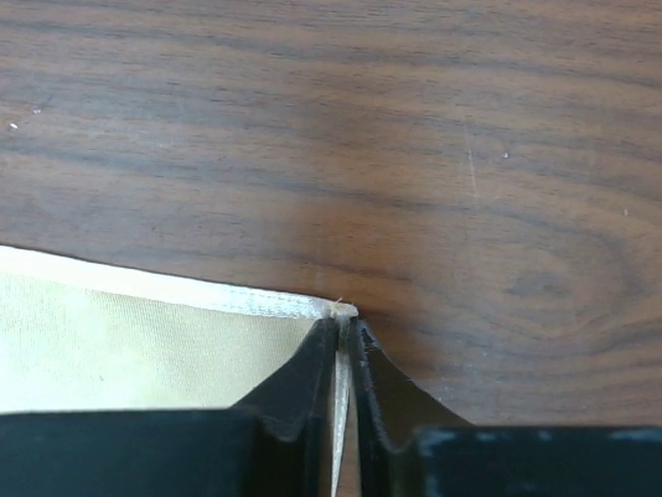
Compute the depth of the point at x=57, y=32 in camera coordinates. (in m)
0.141

I want to know how far the point at x=484, y=260 is from the camera. (in m)
0.146

Where along the depth axis is the point at x=334, y=247, counting from the camera (m)?
0.148

What distance is the point at x=212, y=254 from the camera at (m)?
0.151

what is distance of the point at x=492, y=26 to the camera
(in m)
0.133

I need the actual distance from the point at x=334, y=247 to the point at x=212, y=254, not the on-screen one. (in m)
0.037

Has the point at x=8, y=9 got more than 0.092m of space between it and the camera?
Yes

What's the length of the vector from the point at x=8, y=9 to the point at x=484, y=260 (m)?
0.153

